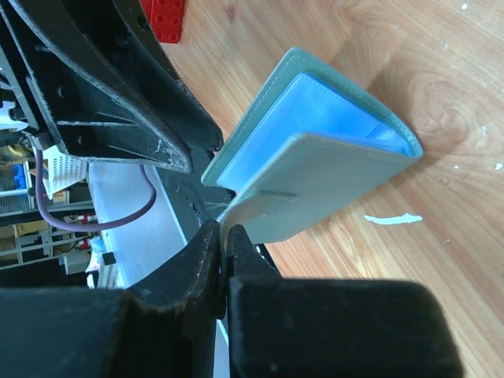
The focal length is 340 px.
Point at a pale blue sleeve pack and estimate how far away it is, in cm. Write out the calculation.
Pixel: (301, 119)
Endpoints: (240, 120), (354, 199)
Span in the image = √((354 − 240)² + (199 − 120)²) = 139 px
Real span ≈ 7.4 cm
Distance = focal length × real span / span in the image = 340 × 7.4 / 139 = 18.1 cm
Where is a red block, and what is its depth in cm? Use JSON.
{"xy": [164, 16], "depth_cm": 34.0}
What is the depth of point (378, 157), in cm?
15.0
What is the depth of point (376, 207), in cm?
18.7
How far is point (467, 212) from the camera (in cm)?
14.8
